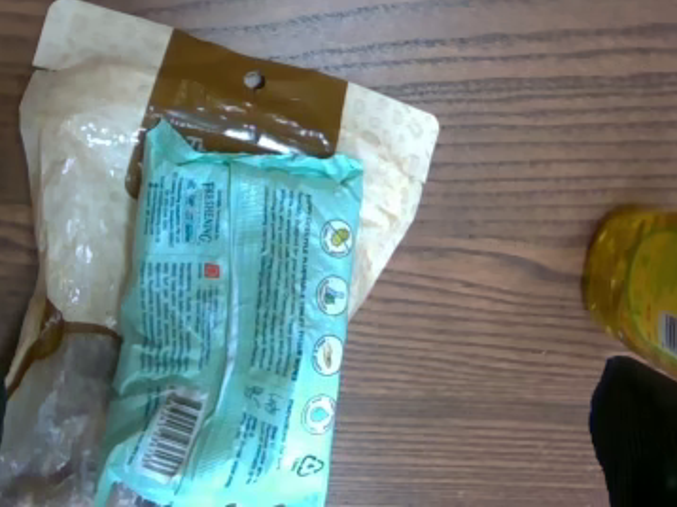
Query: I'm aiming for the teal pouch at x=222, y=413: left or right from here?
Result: left
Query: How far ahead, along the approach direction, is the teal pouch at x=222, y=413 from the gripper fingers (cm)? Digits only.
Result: 7.2
